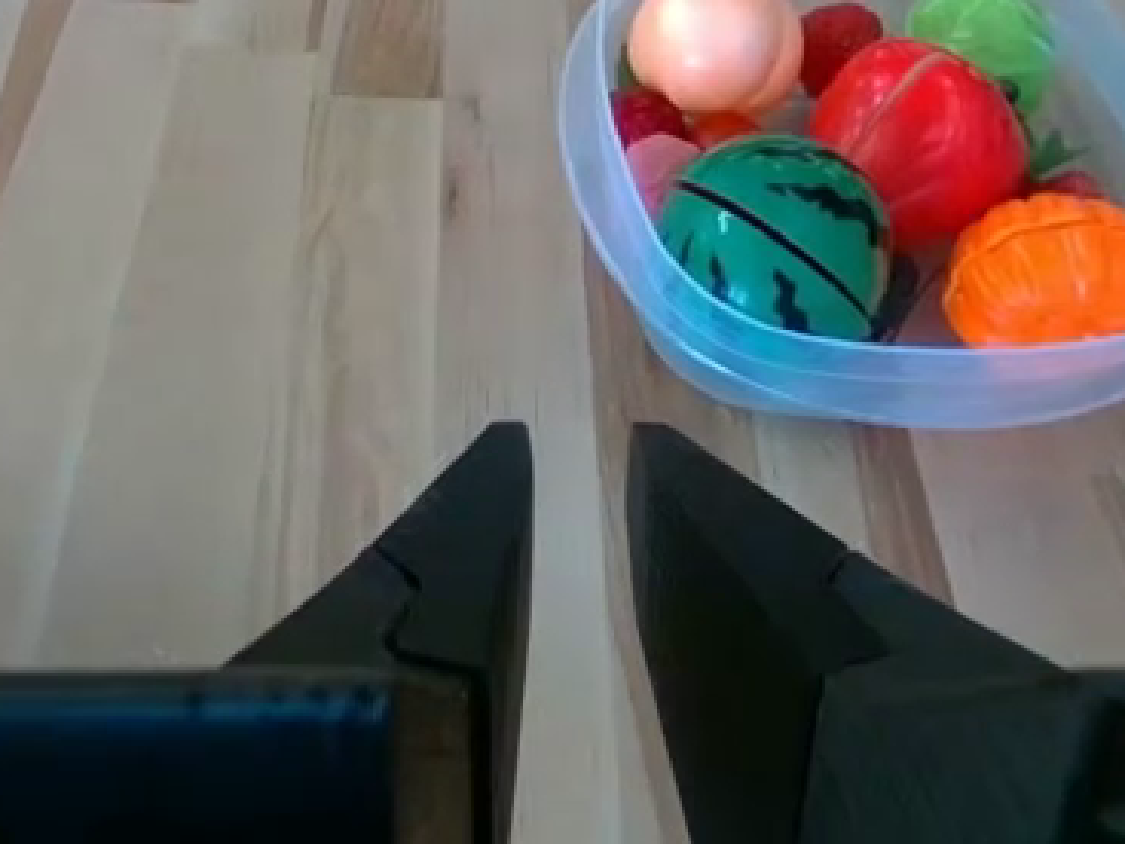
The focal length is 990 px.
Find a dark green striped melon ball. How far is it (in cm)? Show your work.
Position in the image: (774, 218)
Edge pixels: (669, 200), (887, 258)
Size in the image = √((887 - 669)² + (258 - 200)²) = 226 px
True size ≈ 5.7 cm
Distance from the camera = focal length · true size / size in the image = 990 · 5.7 / 226 = 25.0 cm
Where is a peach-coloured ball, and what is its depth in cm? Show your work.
Position in the image: (719, 32)
Edge pixels: (631, 38), (799, 38)
Size in the image = 799 - 631 = 168 px
True size ≈ 5.0 cm
Distance from the camera = focal length · true size / size in the image = 990 · 5.0 / 168 = 29.5 cm
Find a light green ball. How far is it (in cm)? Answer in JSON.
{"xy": [976, 16], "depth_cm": 29.3}
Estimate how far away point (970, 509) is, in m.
0.260
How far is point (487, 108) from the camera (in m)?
0.333
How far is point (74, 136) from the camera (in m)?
0.315
